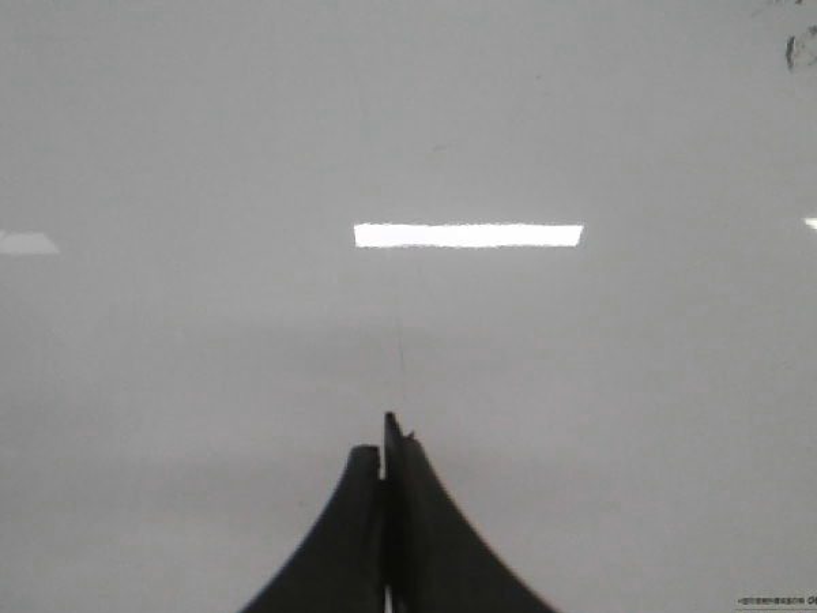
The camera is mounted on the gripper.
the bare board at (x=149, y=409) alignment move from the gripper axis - left by 11.5 cm, then down by 8.8 cm
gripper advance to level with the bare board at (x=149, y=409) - 19.1 cm
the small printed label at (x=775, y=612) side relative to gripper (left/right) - right
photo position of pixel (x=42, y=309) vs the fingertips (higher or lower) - higher
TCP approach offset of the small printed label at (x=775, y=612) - 15.2 cm
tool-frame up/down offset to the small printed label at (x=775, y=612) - down by 17.4 cm
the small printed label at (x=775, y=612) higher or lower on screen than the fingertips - lower
